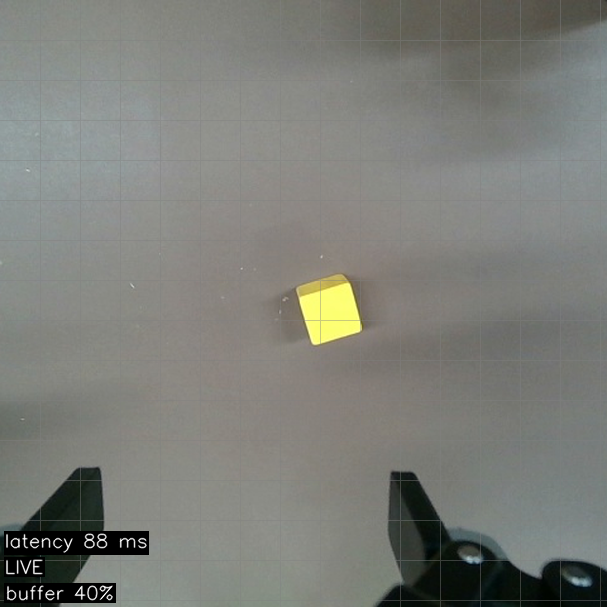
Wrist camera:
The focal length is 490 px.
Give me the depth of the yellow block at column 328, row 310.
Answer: around 45.1 cm
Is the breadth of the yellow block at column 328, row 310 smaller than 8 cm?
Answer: yes
